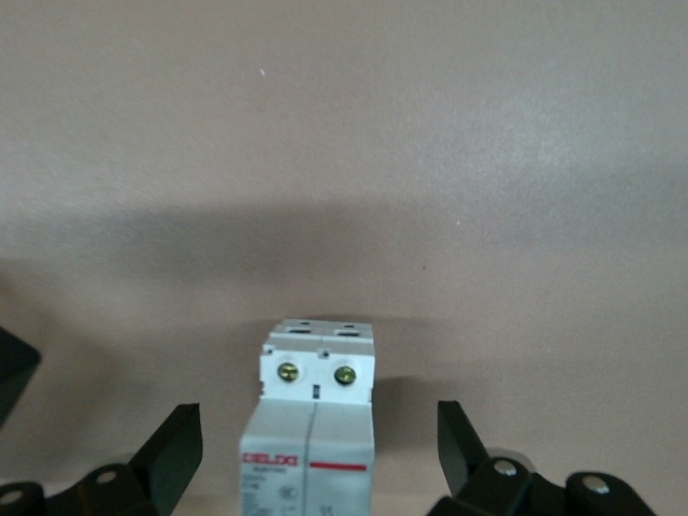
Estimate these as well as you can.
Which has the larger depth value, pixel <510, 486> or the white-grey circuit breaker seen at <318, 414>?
The white-grey circuit breaker seen at <318, 414>.
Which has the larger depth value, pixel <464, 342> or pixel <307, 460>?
Pixel <464, 342>.
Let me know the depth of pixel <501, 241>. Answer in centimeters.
Looks like 16.3cm.
